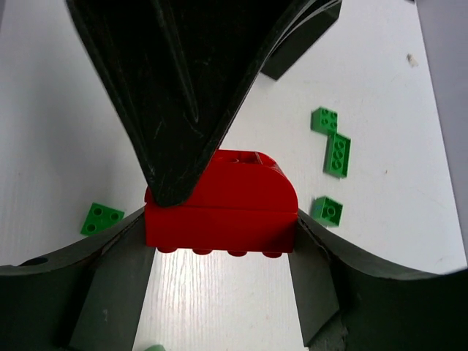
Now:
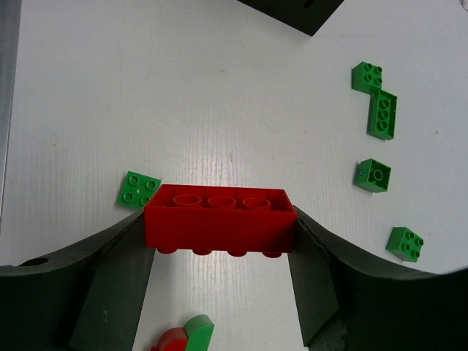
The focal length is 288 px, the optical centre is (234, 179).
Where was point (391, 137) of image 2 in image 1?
[345, 175]
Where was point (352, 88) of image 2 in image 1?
[312, 129]
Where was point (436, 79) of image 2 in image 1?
[386, 124]
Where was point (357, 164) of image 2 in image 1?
[313, 200]
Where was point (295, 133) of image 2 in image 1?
hidden
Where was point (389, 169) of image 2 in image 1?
[341, 206]
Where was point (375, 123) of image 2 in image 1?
[330, 163]
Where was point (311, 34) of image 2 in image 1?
[276, 79]
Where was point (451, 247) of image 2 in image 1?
hidden
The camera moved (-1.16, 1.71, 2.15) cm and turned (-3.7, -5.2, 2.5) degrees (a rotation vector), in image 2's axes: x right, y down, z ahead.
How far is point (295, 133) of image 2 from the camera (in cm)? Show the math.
In image 1: hidden, so can't triangulate
Estimated depth ≈ 34.6 cm
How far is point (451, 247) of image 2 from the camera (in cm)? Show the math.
In image 1: hidden, so can't triangulate
Estimated depth ≈ 39.0 cm
